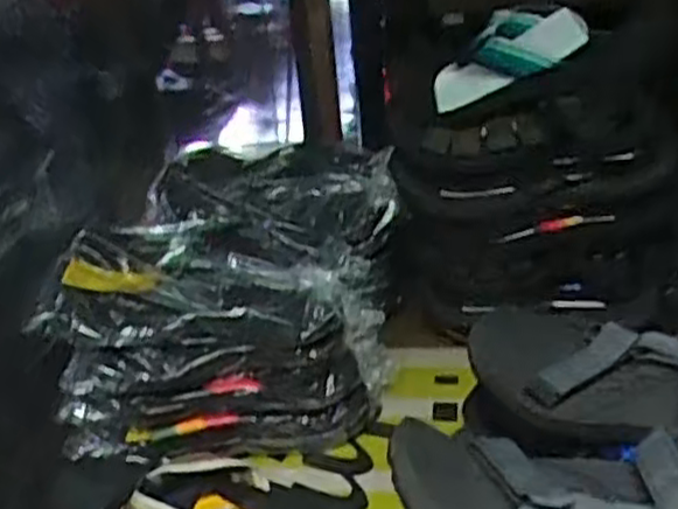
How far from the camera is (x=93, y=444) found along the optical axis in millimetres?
809

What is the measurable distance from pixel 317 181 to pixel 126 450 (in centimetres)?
38.6

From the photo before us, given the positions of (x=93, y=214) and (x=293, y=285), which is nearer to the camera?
(x=293, y=285)

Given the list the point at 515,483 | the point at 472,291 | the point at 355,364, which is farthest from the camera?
the point at 472,291

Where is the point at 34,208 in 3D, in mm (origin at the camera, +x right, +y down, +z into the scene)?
(-370, -56, 1015)

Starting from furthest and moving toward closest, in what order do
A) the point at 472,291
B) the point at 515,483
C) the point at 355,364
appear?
1. the point at 472,291
2. the point at 355,364
3. the point at 515,483

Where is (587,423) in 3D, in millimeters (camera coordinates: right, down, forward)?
(176, 120, 614)

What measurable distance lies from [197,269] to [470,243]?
0.302 meters

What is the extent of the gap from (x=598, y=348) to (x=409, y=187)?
32.3 centimetres

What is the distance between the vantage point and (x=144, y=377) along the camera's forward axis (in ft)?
2.546

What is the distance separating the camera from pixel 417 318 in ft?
3.305

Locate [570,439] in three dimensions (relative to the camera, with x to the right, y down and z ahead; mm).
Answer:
(164, 131, 612)

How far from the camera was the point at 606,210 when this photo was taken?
893mm

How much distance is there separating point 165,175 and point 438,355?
381mm

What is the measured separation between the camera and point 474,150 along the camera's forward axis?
83.6 centimetres

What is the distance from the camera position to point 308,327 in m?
0.801

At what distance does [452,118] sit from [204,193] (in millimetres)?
311

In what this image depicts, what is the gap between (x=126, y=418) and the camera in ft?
2.606

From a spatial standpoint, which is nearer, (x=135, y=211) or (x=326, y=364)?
(x=326, y=364)

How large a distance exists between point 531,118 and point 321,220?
0.270 meters

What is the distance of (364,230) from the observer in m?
0.972

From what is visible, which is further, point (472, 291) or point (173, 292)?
point (472, 291)

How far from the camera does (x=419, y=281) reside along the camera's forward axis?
1034 mm
